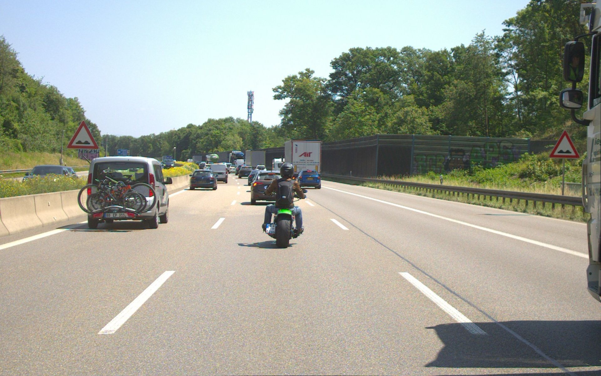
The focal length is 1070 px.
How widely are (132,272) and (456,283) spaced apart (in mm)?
4740

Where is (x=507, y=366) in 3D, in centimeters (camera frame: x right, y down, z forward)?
(167, 144, 855)

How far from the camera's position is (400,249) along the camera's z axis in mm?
20871

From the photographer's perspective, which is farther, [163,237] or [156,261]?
[163,237]

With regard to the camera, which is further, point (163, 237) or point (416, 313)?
point (163, 237)

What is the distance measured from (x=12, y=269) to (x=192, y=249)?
15.2 ft

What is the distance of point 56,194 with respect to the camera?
28.9 metres

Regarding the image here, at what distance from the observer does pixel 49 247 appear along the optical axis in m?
20.6

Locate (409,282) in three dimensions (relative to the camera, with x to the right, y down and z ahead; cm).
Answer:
(152, 135, 1475)

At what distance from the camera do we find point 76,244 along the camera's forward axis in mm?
21357

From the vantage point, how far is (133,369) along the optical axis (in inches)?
322

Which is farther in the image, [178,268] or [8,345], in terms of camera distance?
[178,268]

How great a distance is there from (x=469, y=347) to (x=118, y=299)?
488 centimetres

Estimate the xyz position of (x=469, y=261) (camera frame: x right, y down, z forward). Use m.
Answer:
(2.93, 1.31, 18.44)

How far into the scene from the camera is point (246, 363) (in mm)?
8522

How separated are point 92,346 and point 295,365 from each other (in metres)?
1.91

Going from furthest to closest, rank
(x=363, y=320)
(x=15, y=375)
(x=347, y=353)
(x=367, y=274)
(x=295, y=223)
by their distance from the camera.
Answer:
(x=295, y=223)
(x=367, y=274)
(x=363, y=320)
(x=347, y=353)
(x=15, y=375)

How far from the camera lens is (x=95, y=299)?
12.6m

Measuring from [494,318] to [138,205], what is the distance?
1552 cm

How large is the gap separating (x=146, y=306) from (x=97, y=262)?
5.68 meters

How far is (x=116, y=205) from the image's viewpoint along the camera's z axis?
2586 centimetres

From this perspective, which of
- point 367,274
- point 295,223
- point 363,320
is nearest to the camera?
point 363,320

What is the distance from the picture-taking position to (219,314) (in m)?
11.4
